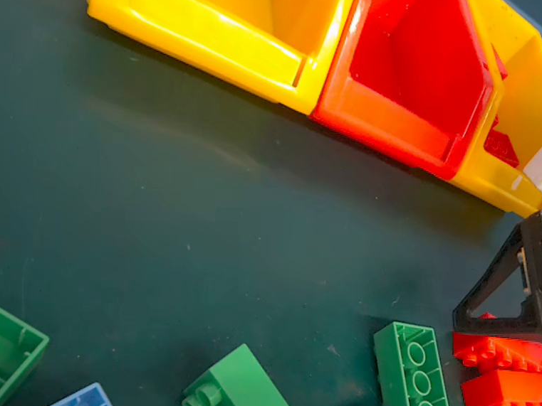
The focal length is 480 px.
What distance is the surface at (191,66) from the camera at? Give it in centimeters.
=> Roughly 30.3cm
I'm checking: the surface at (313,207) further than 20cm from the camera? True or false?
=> True
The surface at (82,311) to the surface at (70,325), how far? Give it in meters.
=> Roughly 0.007m
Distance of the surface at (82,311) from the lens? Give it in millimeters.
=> Roughly 204mm
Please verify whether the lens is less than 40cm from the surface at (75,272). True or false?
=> True
